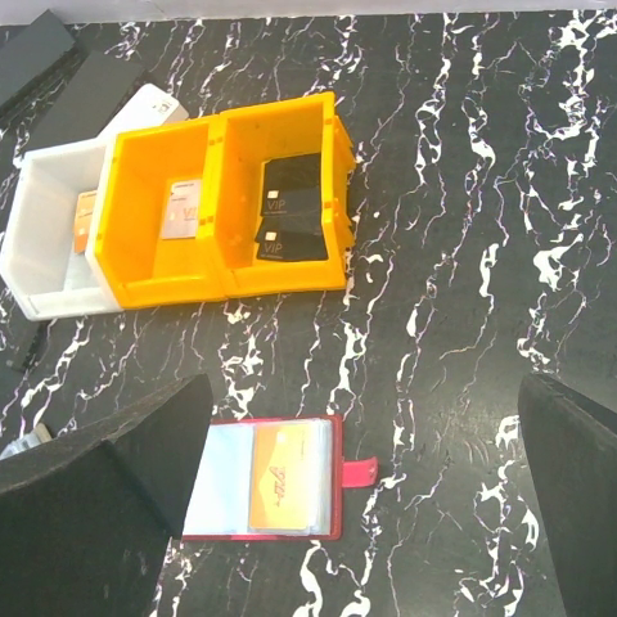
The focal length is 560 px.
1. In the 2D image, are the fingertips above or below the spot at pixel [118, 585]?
In the 2D image, the fingertips are above the spot at pixel [118, 585].
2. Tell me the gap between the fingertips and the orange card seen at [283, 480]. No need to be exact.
The gap is 354 millimeters.
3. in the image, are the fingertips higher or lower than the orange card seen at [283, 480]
The fingertips are higher in the image.
